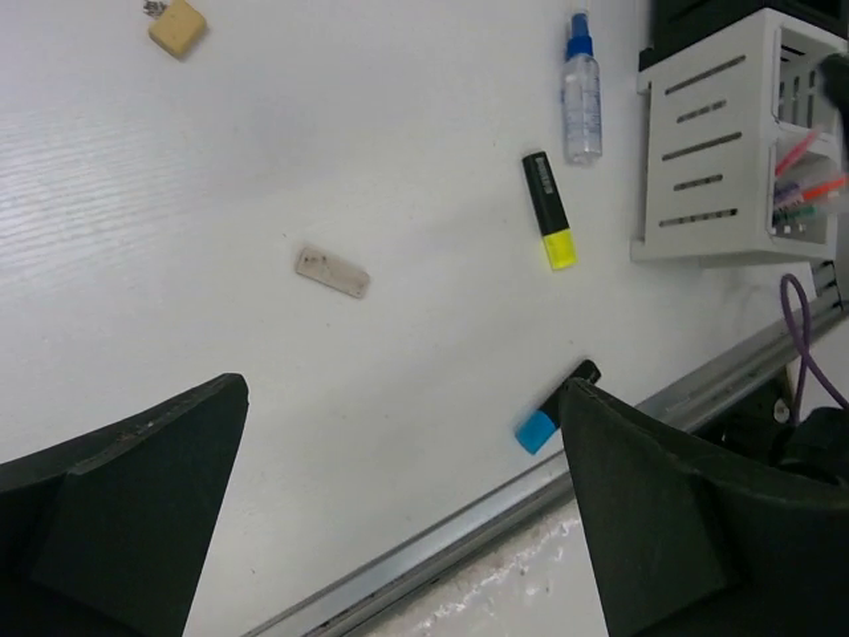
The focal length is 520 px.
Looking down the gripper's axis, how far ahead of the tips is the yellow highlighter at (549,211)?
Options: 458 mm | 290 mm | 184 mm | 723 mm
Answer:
290 mm
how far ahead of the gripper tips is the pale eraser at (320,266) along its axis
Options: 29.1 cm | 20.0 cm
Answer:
20.0 cm
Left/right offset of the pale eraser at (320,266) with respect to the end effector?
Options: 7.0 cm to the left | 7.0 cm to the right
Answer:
7.0 cm to the left
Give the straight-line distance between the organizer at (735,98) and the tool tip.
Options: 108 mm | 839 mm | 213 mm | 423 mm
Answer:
423 mm
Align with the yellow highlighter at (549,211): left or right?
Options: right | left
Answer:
right
